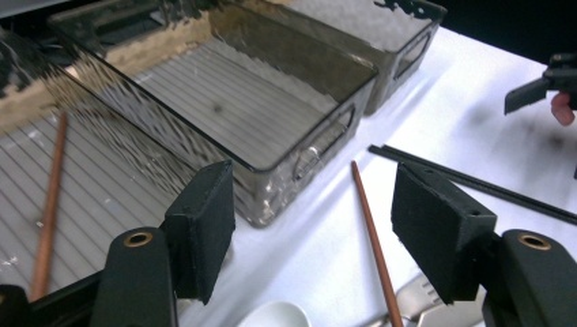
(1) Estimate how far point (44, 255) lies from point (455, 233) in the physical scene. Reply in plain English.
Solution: A straight line from point (455, 233) to point (44, 255) would be 249mm long.
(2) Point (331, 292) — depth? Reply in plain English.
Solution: Point (331, 292) has a depth from the camera of 207mm.
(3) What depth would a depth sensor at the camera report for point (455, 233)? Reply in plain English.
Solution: Point (455, 233) is at a depth of 70mm.
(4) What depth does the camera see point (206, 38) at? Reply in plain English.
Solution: The estimated depth of point (206, 38) from the camera is 391mm.
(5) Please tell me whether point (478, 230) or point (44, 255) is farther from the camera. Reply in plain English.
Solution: Of point (478, 230) and point (44, 255), the one with the larger depth is point (44, 255).
